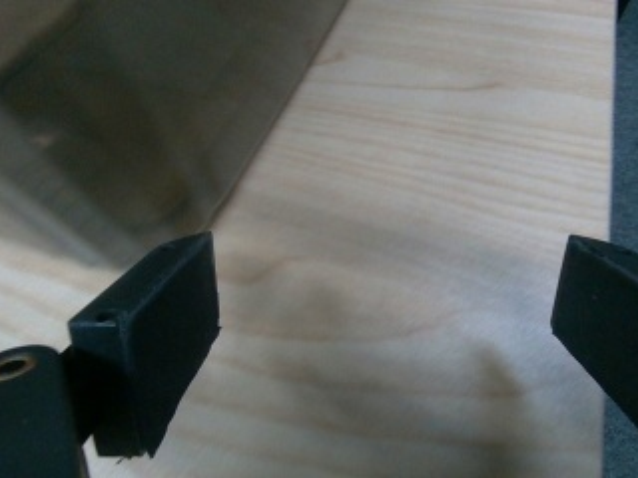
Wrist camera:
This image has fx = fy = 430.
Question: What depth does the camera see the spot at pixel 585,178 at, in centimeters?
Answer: Roughly 14.0 centimeters.

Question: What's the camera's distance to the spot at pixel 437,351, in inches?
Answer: It's roughly 4.6 inches from the lens.

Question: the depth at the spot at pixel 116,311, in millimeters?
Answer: Roughly 63 millimeters.

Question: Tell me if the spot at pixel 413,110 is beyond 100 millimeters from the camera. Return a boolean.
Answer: True

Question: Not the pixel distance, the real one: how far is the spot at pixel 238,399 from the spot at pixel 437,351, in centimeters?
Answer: Estimated: 5.4 centimeters.

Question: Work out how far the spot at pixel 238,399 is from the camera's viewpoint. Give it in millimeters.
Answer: Roughly 114 millimeters from the viewpoint.

